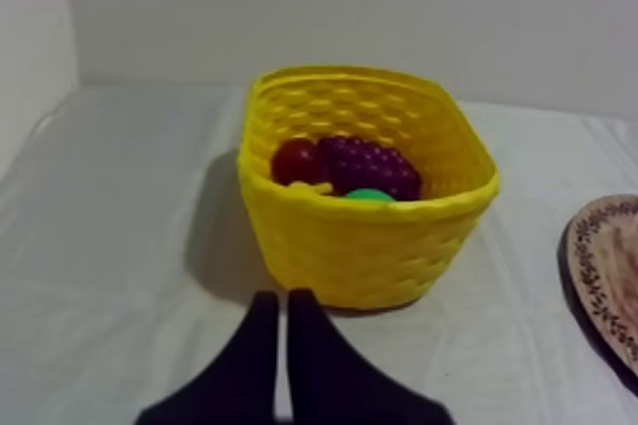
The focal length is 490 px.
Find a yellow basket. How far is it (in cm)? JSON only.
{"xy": [353, 253], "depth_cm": 30.9}
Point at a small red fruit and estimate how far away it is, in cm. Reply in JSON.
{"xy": [296, 160], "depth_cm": 46.7}
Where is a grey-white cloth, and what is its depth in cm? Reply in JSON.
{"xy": [74, 265], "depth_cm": 40.0}
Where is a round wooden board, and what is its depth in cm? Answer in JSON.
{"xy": [606, 317], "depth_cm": 32.4}
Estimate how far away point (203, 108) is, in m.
0.630
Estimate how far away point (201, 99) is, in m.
0.655
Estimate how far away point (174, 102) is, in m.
0.653
